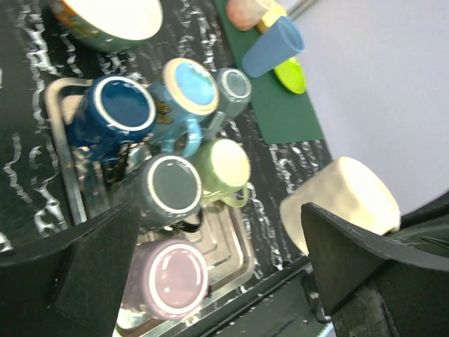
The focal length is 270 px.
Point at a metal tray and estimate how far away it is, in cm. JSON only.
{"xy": [222, 240], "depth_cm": 45.1}
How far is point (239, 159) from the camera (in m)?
0.41
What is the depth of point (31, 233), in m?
0.29
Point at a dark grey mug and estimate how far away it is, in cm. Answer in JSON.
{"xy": [164, 186], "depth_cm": 31.2}
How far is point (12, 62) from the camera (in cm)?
33.0
